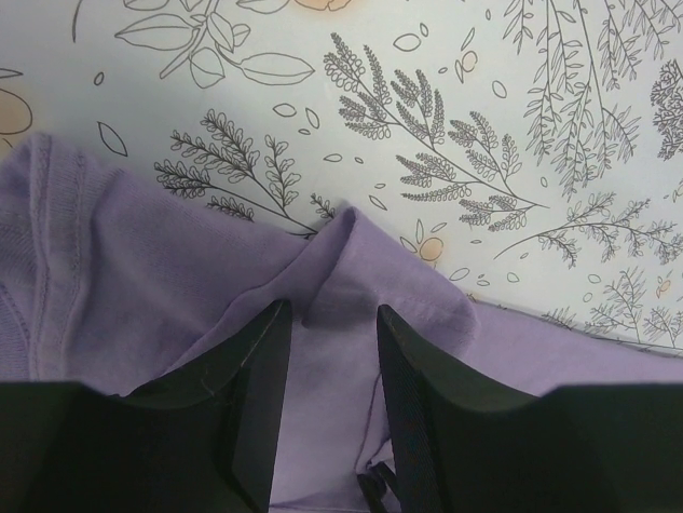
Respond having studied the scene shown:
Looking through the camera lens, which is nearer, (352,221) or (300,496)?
(352,221)

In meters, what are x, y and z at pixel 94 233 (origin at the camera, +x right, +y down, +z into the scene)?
(-0.065, -0.006, 0.110)

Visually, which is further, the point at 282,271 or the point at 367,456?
the point at 367,456

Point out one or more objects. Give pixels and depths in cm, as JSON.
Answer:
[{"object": "shirt", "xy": [127, 278], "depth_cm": 11.9}]

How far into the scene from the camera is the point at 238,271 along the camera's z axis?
5.20 inches

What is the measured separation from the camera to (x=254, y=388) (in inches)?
3.39

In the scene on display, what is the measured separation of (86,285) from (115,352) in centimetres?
2.6

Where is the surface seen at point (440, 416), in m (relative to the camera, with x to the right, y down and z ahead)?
(0.014, 0.023, 0.060)

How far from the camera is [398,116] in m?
0.14

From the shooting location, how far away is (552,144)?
0.538ft

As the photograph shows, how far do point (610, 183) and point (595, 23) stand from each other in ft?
0.23

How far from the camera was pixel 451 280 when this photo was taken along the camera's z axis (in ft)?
0.59

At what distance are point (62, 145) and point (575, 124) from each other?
6.77 inches

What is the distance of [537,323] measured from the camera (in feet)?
0.67

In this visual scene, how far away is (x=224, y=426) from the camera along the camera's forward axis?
0.215 ft

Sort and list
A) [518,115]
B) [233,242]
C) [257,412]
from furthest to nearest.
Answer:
1. [518,115]
2. [233,242]
3. [257,412]

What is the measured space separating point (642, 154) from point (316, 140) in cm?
15.0

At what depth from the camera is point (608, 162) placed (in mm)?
180
